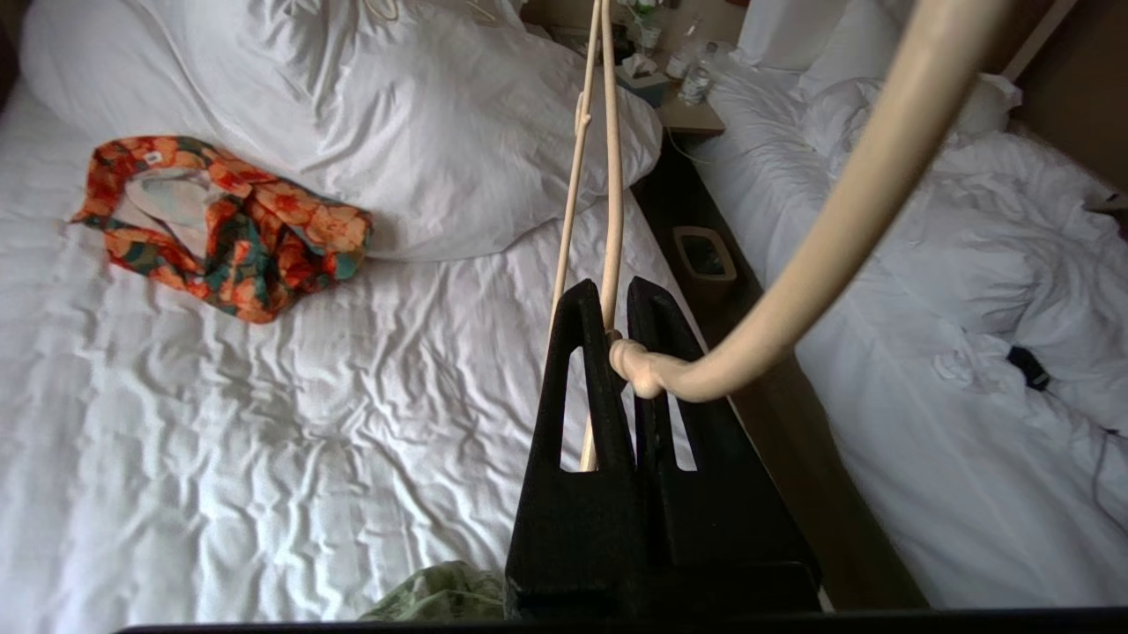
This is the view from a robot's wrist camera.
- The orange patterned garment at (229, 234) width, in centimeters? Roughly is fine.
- The breadth of the orange patterned garment at (229, 234) is about 22 cm.
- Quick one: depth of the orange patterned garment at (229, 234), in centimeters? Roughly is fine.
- Measured from the camera, the orange patterned garment at (229, 234) is 84 cm away.
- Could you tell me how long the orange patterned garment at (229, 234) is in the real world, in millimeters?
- End to end, the orange patterned garment at (229, 234) spans about 437 mm.
